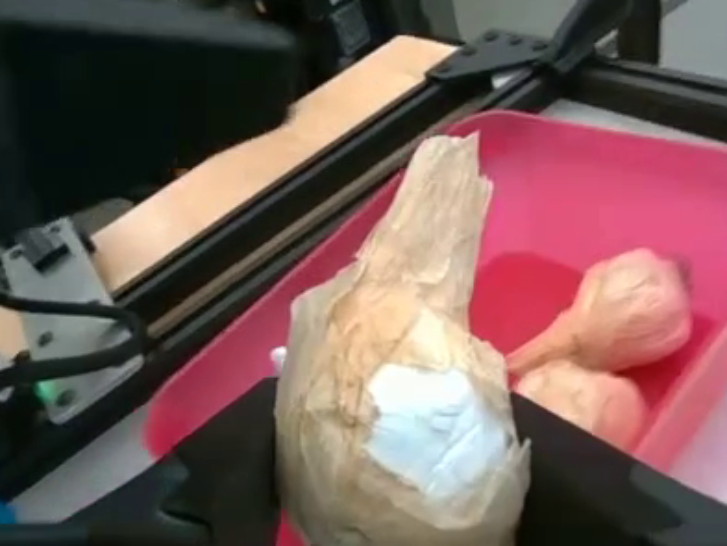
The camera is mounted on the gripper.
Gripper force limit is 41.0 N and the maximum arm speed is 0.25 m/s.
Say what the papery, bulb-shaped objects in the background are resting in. a pink bin
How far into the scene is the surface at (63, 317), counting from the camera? 12.5 inches
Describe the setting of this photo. a robot workstation with black rails
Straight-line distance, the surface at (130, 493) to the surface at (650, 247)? 8.4 inches
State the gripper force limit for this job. The gripper force limit is 41.0 N.
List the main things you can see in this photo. There are several papery, garlic-like bulbs, a pink bin, black metal rails, a wooden strip and a black cable.
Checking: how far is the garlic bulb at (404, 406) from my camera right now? 3.1 inches
